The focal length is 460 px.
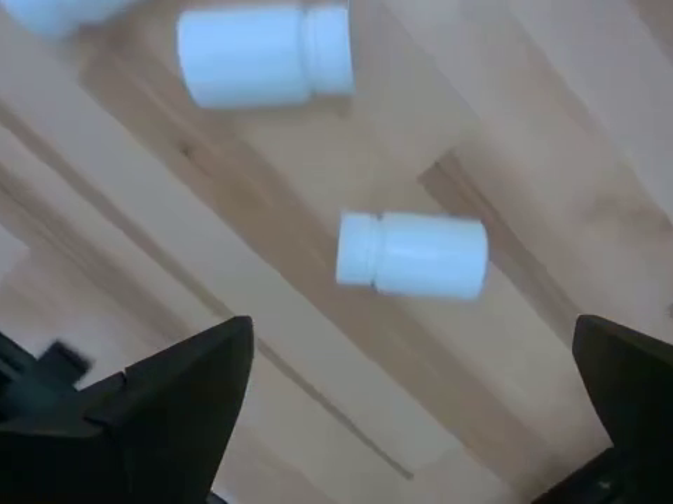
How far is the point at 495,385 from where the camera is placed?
10.52 inches

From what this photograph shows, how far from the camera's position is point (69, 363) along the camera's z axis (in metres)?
0.271

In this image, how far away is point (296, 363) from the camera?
27.0 centimetres

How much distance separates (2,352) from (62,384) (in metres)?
0.041

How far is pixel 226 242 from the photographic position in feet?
0.824

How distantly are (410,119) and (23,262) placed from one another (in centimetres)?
22.2

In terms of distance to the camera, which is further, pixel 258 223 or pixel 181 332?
pixel 181 332

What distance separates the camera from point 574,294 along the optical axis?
249 mm

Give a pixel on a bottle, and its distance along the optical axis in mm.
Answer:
(412,255), 209 mm

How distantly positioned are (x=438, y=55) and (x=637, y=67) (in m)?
0.101

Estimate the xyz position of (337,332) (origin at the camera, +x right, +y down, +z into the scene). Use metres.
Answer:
(0.001, 0.046, 0.263)

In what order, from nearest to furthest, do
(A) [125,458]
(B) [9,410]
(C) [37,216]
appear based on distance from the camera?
(A) [125,458]
(C) [37,216]
(B) [9,410]

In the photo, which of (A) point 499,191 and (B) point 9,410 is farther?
(B) point 9,410

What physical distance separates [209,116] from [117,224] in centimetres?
7.7

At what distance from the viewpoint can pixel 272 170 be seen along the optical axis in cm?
23.9

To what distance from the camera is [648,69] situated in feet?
0.705

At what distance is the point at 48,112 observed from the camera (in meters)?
0.237

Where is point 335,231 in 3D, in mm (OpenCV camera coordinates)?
(0, -11, 246)
